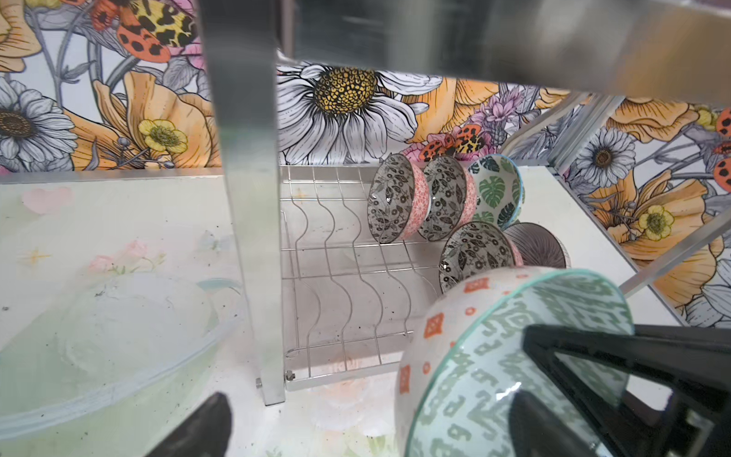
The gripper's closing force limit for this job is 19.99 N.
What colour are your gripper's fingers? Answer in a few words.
Black
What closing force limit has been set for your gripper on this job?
The closing force limit is 19.99 N.
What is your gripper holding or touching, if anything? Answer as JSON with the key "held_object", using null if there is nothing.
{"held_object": "patterned bowl"}
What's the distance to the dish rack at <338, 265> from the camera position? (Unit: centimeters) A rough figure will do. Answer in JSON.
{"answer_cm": 40}
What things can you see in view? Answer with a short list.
Bowls, metal dish rack, clear container, floral backdrop, gripper
